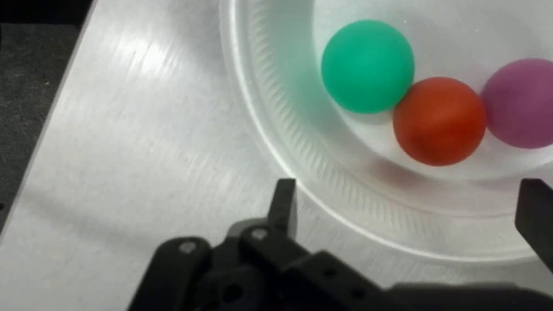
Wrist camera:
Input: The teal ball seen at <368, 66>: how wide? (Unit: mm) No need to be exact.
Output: I'd estimate 41 mm.
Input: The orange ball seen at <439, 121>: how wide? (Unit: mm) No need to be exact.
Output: I'd estimate 37 mm.
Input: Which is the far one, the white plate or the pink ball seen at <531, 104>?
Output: Probably the white plate.
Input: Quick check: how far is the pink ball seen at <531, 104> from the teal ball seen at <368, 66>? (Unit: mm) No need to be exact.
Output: It comes to 66 mm.
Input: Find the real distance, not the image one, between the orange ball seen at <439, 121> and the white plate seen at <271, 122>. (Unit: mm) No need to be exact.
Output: Best guess: 74 mm.
